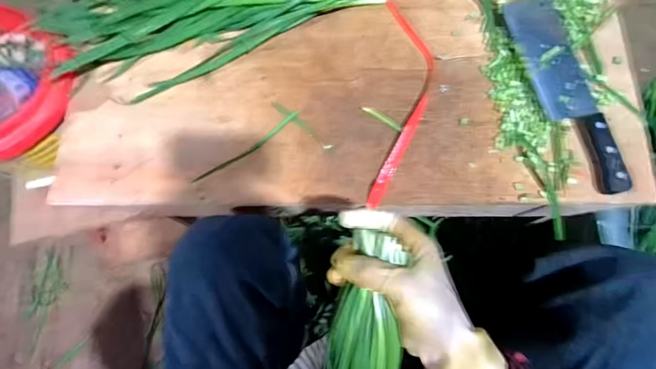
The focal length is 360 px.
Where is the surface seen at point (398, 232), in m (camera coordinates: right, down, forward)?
(0.061, 0.041, 0.303)

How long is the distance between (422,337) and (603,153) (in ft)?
1.067

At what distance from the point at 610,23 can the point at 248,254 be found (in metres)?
0.544

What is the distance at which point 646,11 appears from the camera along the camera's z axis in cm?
94.0

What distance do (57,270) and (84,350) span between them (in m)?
0.181

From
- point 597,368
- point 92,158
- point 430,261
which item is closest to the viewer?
point 430,261

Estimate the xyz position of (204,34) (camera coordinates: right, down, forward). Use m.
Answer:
(-0.160, -0.195, 0.491)

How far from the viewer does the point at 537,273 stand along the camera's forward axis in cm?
41.4

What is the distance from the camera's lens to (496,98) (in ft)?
1.477

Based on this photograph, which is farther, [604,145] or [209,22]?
[209,22]

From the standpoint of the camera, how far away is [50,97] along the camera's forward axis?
47.7 cm

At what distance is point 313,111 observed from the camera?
1.523 ft

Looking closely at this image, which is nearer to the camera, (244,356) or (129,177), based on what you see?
(244,356)

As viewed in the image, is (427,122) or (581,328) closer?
(581,328)

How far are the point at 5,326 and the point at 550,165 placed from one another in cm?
103.0

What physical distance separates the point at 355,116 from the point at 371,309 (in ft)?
0.841

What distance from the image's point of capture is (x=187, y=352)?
1.196ft

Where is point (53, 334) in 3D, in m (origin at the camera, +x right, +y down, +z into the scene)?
(-0.559, 0.308, 0.768)

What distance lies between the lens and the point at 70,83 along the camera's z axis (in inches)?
19.12

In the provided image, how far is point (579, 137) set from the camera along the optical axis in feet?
1.386

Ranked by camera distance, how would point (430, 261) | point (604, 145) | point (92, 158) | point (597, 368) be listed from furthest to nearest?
point (92, 158), point (604, 145), point (597, 368), point (430, 261)

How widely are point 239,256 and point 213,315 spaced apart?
0.062 meters

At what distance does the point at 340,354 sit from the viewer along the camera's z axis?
0.964ft
